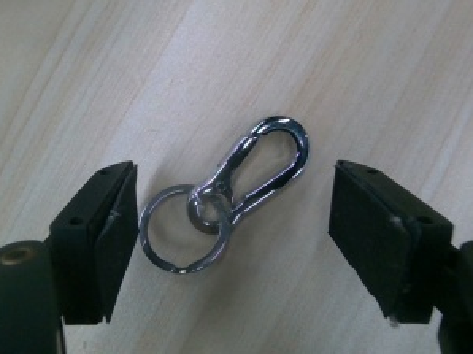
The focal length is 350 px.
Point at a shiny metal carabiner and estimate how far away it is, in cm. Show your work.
Position in the image: (215, 191)
Opposite edges: (192, 220), (302, 129)
Apparent span = sqrt((302 - 192)^2 + (220 - 129)^2) = 143 px
Real span ≈ 5.0 cm
Depth = focal length * real span / apparent span = 350 * 5.0 / 143 = 12.2 cm
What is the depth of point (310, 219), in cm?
12.2
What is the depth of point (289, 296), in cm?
12.1
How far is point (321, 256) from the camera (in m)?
0.121
